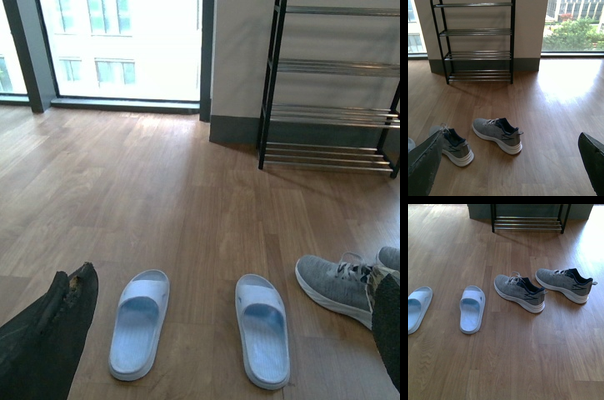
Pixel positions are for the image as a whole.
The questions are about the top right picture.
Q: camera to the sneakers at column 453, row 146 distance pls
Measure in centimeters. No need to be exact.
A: 60
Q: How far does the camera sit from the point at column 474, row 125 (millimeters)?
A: 764
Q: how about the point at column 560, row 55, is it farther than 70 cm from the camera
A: yes
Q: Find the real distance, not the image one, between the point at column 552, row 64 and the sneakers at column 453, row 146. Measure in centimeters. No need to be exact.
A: 127
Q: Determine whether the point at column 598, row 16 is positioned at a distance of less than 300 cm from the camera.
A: yes
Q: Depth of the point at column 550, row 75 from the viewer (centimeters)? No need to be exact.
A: 136
